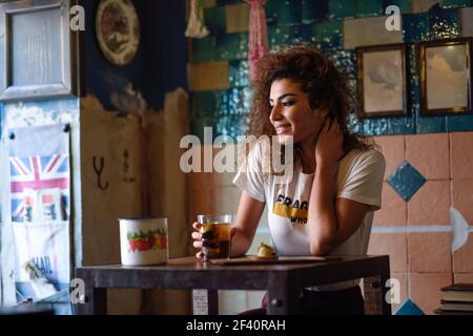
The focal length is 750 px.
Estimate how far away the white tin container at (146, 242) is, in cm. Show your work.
Edge pixels: (119, 242), (168, 242)
Physical size ~ 12.5 cm
Size in the image = 168 - 119 = 49 px
Depth = focal length * physical size / size in the image = 750 * 12.5 / 49 = 191.3 cm
